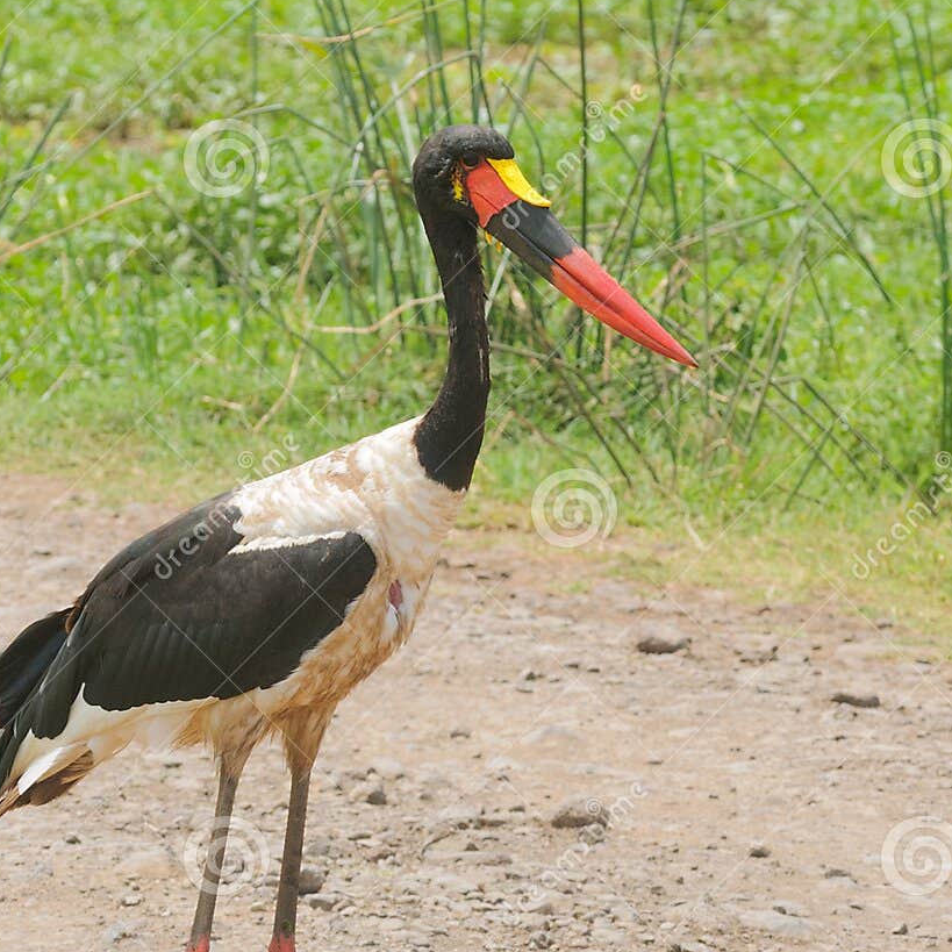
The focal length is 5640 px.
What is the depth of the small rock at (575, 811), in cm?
1208.6
